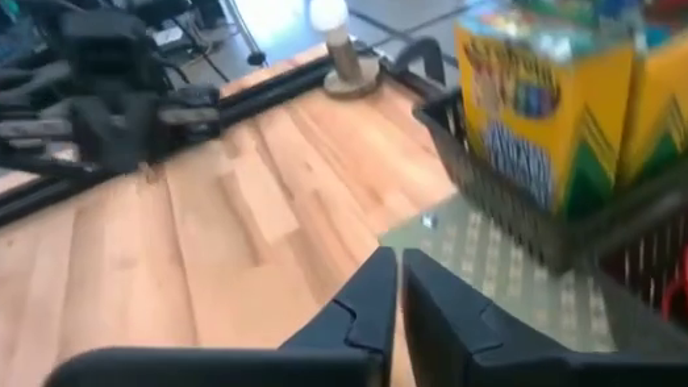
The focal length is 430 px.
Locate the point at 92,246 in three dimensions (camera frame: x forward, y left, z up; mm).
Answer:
(563, 324, -69)

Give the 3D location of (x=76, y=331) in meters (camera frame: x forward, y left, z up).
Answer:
(0.457, 0.279, -0.144)

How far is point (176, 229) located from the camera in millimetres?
547

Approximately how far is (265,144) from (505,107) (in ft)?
1.672

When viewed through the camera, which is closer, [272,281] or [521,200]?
[521,200]

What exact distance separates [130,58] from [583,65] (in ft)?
1.209

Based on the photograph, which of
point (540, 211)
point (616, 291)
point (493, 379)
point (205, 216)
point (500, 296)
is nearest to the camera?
point (493, 379)

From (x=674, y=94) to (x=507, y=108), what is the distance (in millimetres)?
59

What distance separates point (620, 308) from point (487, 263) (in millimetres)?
76

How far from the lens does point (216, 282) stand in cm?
46.0

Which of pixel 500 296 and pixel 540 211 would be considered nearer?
pixel 540 211

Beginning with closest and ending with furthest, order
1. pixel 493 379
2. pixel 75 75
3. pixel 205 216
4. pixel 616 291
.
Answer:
pixel 493 379
pixel 616 291
pixel 75 75
pixel 205 216

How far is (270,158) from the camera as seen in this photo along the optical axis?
2.030 ft

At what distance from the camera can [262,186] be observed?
572mm

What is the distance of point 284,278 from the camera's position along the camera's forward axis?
0.439 meters

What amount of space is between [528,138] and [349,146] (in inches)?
16.74

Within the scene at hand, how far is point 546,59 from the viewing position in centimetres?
14.1

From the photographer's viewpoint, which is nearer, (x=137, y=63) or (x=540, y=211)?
(x=540, y=211)

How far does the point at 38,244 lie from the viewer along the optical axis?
1.969ft

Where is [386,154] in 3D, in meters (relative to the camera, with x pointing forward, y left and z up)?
(0.554, -0.056, 0.051)

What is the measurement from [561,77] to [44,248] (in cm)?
66.8

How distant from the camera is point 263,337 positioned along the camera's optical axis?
393 mm

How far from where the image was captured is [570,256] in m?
0.175
